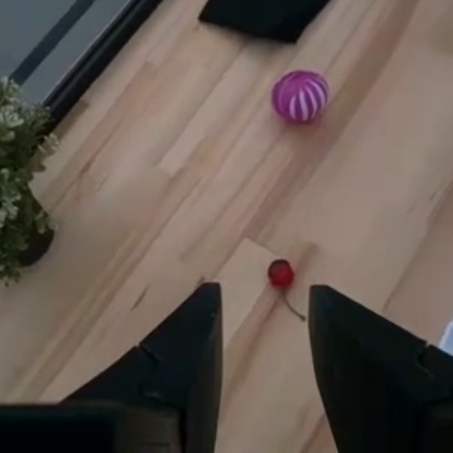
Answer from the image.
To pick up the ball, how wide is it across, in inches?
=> 2
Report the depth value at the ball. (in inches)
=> 17
